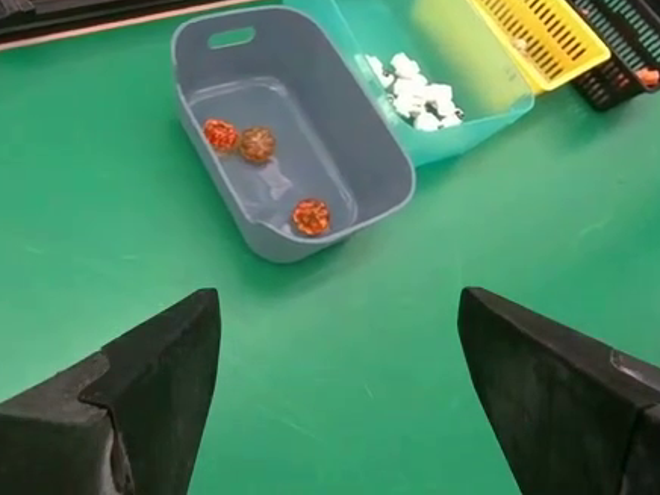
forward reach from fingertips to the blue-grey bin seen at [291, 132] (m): 0.253
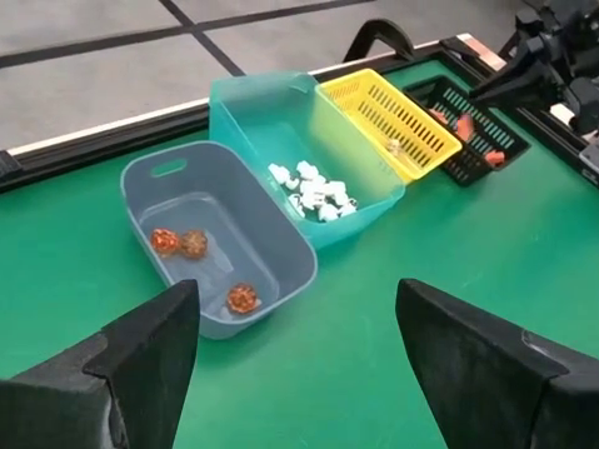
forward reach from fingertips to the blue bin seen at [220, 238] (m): 0.245
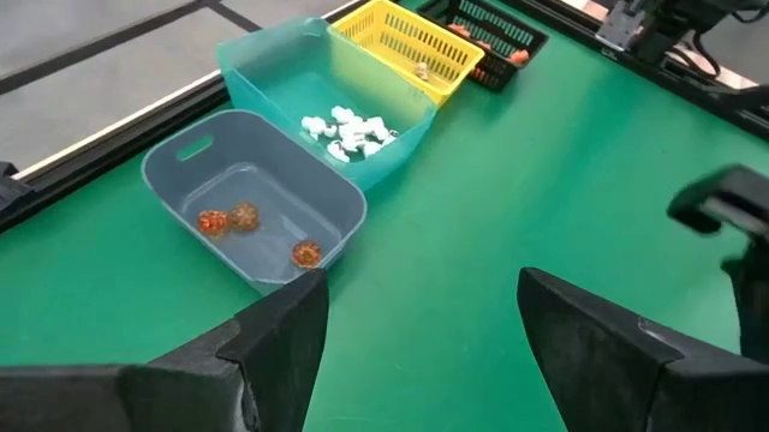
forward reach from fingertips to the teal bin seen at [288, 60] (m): 0.367
